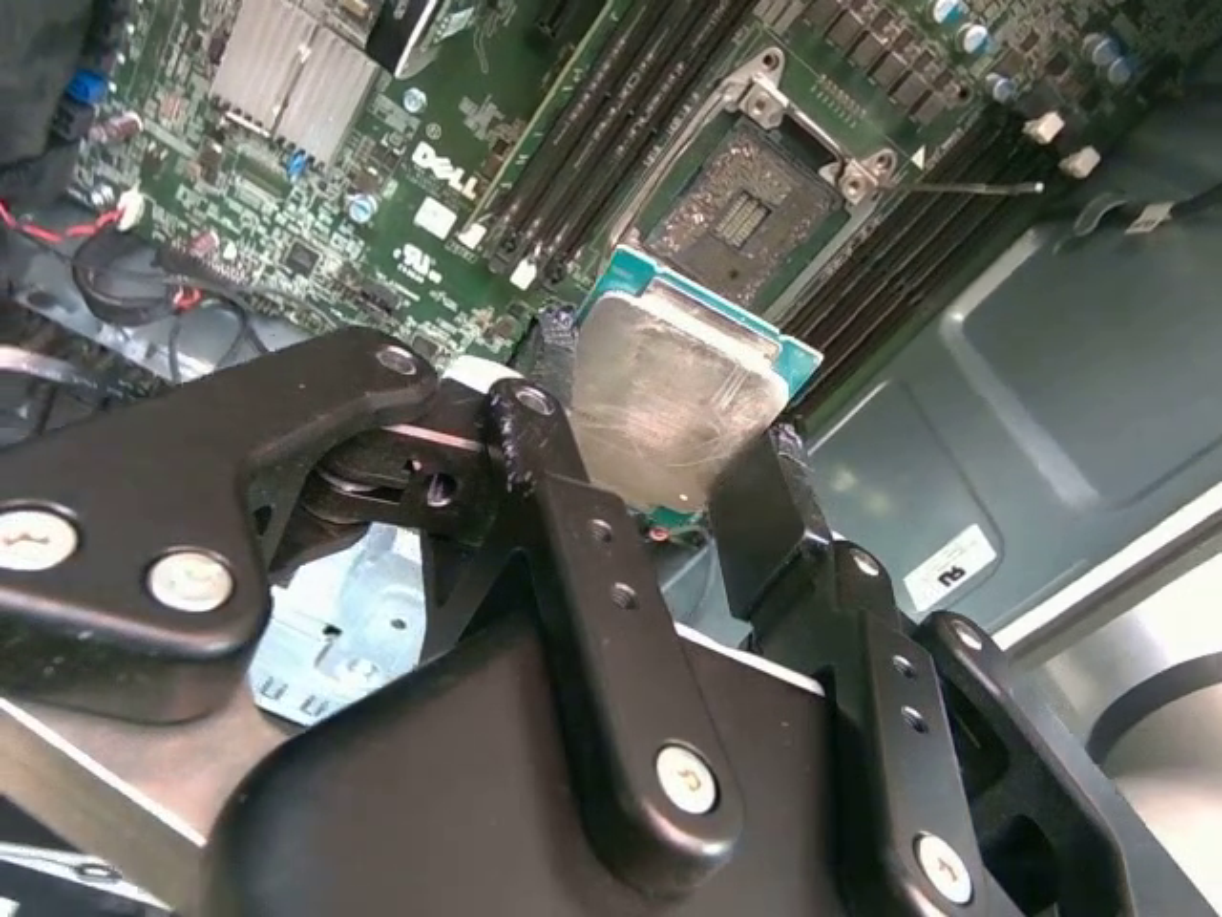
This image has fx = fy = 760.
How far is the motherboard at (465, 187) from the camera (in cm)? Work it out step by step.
Actual size ≈ 36.8 cm
Opposite edges: (75, 187), (1056, 187)
Size in pixels = 1056 - 75 = 981 px
Distance from the camera = focal length × actual size / size in pixels = 760 × 36.8 / 981 = 28.5 cm
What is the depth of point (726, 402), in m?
0.14
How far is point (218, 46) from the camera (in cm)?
25.6
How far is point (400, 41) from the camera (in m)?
0.20
